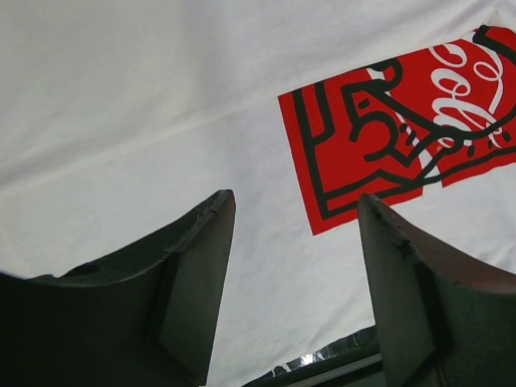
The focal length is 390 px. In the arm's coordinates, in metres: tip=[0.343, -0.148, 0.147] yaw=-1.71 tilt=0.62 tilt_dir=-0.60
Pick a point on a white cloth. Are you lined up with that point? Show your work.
White cloth: pixel (142, 41)
Going straight down, the gripper lands at: (237, 119)
Error right in the picture ≈ -0.057 m
Error up in the picture ≈ 0.053 m
Picture right, in the arm's axes = (cos(yaw), sin(yaw)) = (cos(-1.71), sin(-1.71)) = (-0.139, -0.990)
Picture up, in the arm's axes = (-sin(yaw), cos(yaw)) = (0.990, -0.139)
Move = error right * picture right + error up * picture up = -0.057 * (-0.139, -0.990) + 0.053 * (0.990, -0.139) = (0.060, 0.049) m
Target = tip + move = (0.343, -0.148) + (0.060, 0.049) = (0.403, -0.099) m
Distance to move = sqrt(0.060^2 + 0.049^2) = 0.077 m
Lined up (within 0.02 m)? 0.077 >= 0.02, so no
